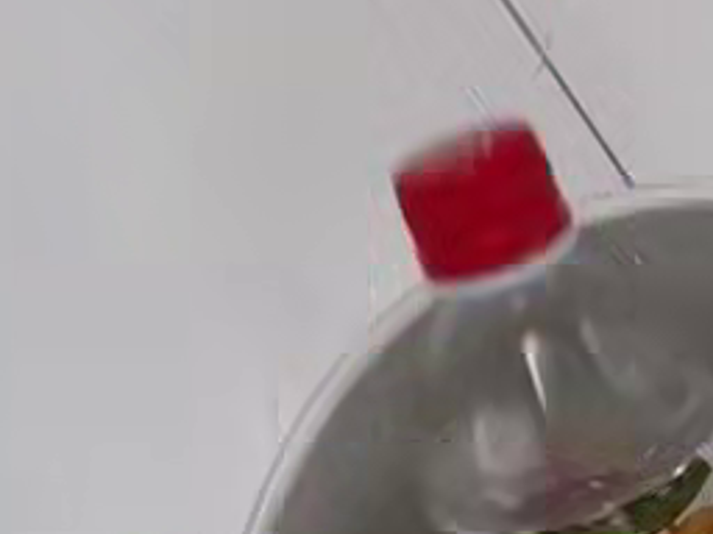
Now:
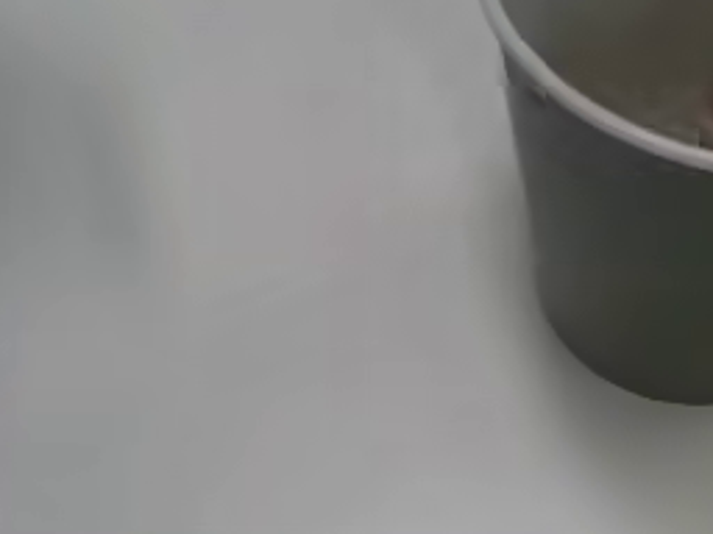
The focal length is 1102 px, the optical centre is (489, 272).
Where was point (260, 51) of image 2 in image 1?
[66, 395]
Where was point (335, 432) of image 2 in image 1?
out of view
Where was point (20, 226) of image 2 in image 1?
out of view
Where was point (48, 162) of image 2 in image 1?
out of view
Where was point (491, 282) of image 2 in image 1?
out of view
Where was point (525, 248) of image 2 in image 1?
out of view
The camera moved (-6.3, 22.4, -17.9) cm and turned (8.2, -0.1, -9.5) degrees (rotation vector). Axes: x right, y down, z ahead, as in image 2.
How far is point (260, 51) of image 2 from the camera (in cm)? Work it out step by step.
Same point in image 1: (66, 395)
Lens distortion: small
With the camera's turn undone = (66, 395) rotated by (-8.2, 0.1, 9.5) degrees = (31, 484)
Parallax in y = 484 − 51 = 433 px
Pixels from centre = 484 − 272 = 212 px
Depth = (focal length × move down − pixels from centre × move ahead) ÷ parallax = (1102 × 22.4 − 212 × (-17.9)) ÷ 433 = (24684.8 − (-3794.8)) ÷ 433 = 28479.6 ÷ 433 = 65.8 cm
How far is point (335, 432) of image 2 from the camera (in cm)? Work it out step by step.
Same point in image 1: out of view, so can't triangulate
Estimated depth ≈ 53.0 cm
